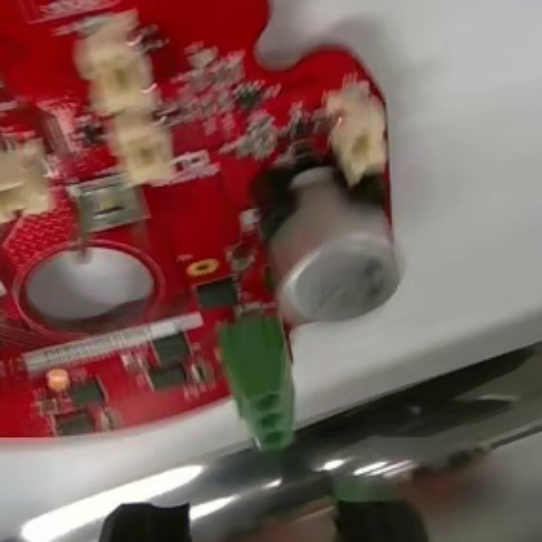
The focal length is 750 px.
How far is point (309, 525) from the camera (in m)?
0.14
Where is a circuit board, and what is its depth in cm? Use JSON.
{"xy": [92, 166], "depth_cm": 9.3}
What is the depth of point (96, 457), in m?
0.14
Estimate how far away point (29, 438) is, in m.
0.13
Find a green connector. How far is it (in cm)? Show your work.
Position in the image: (257, 366)
Opposite edges: (246, 315), (276, 449)
Apparent size = sqrt((276 - 246)**2 + (449 - 315)**2) = 137 px
Actual size ~ 2.2 cm
Depth = focal length * actual size / apparent size = 750 * 2.2 / 137 = 12.0 cm
